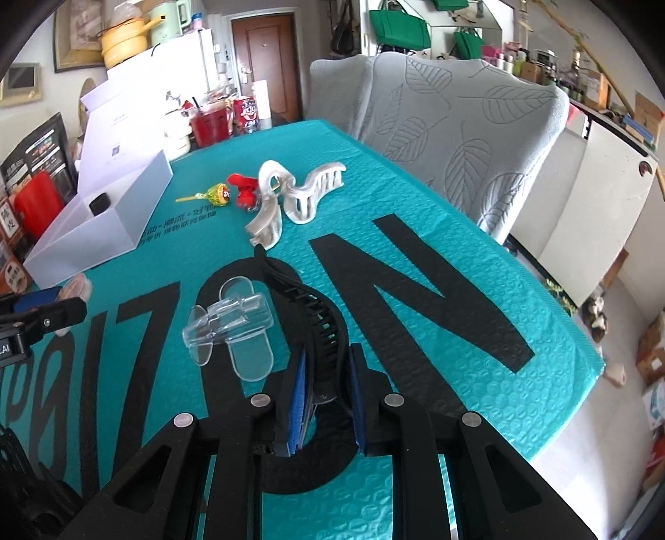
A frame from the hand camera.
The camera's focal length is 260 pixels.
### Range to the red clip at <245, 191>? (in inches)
That's 9.6 in.

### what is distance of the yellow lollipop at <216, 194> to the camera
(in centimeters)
25.4 cm or so.

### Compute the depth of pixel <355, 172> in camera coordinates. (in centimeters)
About 28.9 cm from the camera.

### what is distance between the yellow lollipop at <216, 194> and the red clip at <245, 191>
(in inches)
I get 1.5 in.

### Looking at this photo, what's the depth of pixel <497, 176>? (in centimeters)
Somewhere near 29.0 cm.

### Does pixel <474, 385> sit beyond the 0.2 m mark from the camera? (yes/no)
no

